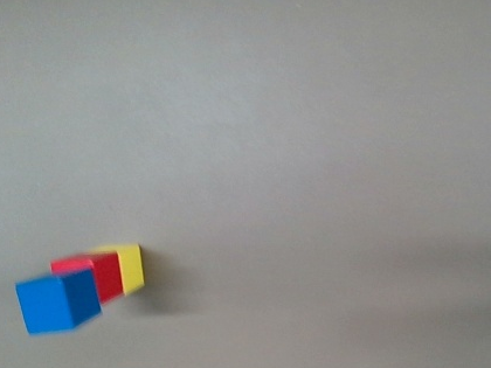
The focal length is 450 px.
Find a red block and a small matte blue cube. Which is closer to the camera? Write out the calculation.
Red block: pixel (105, 264), depth ≈ 47.6 cm
Small matte blue cube: pixel (59, 301), depth ≈ 41.1 cm
Comparison: 41.1 < 47.6
Closer to the camera: small matte blue cube
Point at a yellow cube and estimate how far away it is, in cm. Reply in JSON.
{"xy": [131, 262], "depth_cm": 52.7}
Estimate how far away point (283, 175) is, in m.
0.510
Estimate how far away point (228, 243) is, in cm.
53.3
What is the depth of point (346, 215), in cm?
51.0
